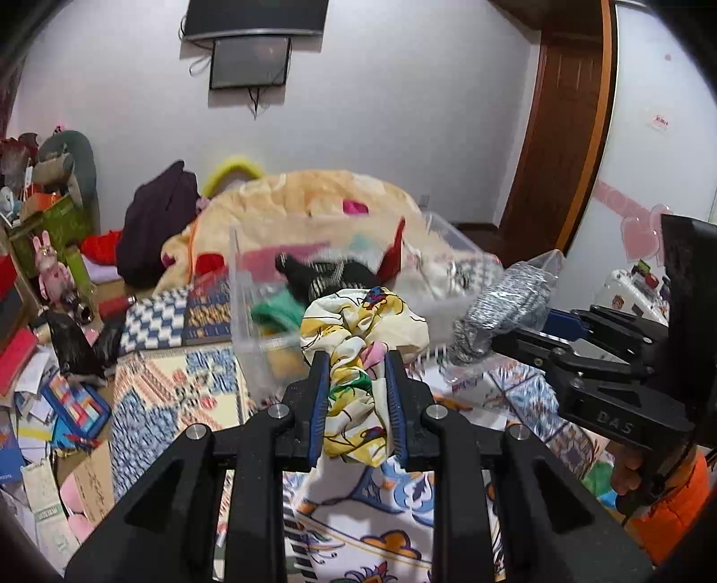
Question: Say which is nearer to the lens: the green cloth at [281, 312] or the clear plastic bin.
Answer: The clear plastic bin.

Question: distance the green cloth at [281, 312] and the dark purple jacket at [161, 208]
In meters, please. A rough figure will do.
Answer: 0.73 m.

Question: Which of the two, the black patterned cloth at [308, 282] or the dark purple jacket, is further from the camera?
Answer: The dark purple jacket.

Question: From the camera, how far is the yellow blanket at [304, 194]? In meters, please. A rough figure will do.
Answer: 0.78 m.

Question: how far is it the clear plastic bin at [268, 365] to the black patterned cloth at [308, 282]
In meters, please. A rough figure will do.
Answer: 0.07 m.

